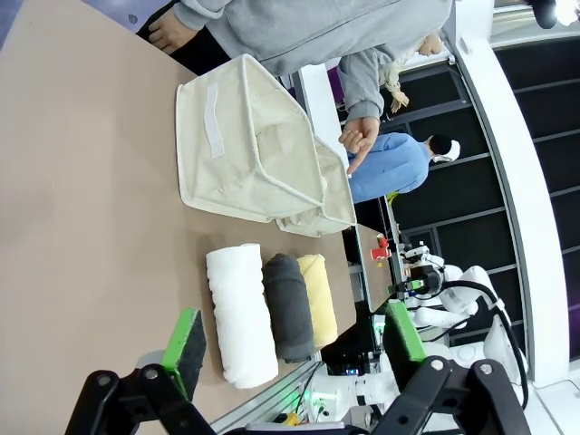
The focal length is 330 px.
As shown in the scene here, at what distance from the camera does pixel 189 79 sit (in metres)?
0.547

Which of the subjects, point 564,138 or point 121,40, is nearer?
point 121,40

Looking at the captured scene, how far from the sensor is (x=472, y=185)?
4.041 meters

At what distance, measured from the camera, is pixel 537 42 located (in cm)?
335.5

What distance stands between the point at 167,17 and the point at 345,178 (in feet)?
2.211

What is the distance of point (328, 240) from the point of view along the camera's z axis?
109.0 cm

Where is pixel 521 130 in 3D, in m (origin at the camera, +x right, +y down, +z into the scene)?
(3.091, -1.222, 3.483)

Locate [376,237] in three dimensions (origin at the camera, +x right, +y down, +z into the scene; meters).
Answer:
(0.735, 0.128, 2.704)

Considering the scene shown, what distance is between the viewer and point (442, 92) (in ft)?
13.490

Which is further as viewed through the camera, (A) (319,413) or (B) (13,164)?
(A) (319,413)

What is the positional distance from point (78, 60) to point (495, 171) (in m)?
4.780

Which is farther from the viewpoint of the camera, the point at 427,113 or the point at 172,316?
the point at 427,113

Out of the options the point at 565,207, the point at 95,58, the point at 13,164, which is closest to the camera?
the point at 13,164

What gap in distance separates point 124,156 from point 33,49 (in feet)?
0.619

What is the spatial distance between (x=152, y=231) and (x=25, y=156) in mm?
193

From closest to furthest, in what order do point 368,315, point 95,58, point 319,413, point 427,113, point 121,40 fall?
point 95,58 < point 121,40 < point 319,413 < point 368,315 < point 427,113

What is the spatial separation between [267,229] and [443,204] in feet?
13.669

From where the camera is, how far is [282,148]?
715mm

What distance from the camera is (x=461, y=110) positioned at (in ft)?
13.275

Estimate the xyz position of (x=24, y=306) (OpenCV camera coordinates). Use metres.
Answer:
(-0.239, 0.076, 0.220)

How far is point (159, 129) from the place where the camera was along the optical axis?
0.451m

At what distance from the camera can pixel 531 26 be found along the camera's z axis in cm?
322.2

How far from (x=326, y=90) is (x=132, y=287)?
5.456 feet
